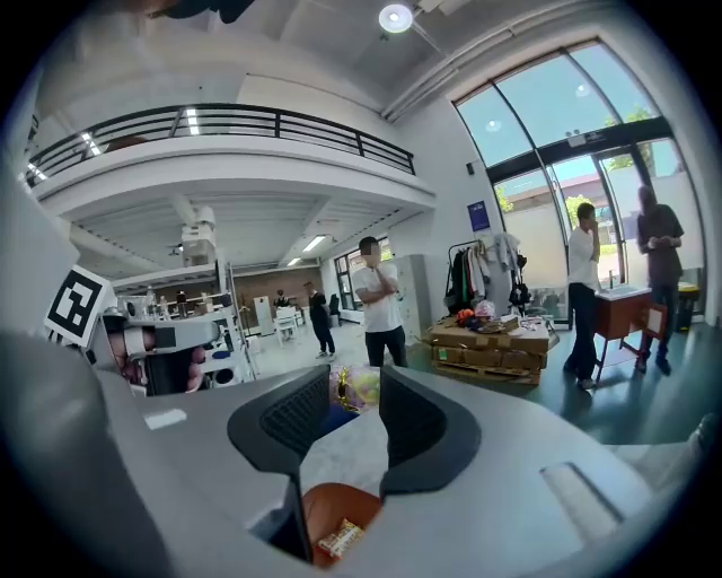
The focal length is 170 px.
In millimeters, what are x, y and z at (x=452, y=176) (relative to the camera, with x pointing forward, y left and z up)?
(2391, -1597, 1822)

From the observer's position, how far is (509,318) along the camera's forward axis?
1443 millimetres

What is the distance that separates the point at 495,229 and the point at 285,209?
3206mm

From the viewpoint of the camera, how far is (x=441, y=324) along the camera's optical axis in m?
2.01

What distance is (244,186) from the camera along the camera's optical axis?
1.30 m

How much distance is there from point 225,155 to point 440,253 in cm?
327.9

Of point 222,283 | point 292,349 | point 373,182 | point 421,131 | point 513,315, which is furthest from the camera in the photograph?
point 292,349

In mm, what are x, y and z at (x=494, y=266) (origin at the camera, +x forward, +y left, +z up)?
(2006, -1899, 243)

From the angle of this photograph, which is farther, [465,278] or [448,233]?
[448,233]

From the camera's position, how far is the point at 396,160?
2.63m

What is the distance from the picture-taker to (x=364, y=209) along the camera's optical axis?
3.09 metres

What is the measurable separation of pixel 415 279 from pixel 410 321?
0.81 m

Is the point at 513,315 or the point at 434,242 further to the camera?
the point at 434,242

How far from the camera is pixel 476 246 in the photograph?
209.9 cm

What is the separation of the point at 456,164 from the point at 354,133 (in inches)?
68.33

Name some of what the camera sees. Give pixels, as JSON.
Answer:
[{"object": "small shiny candy", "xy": [354, 386]}]

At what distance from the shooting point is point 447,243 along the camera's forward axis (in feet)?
8.97

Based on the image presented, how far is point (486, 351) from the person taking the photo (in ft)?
4.45
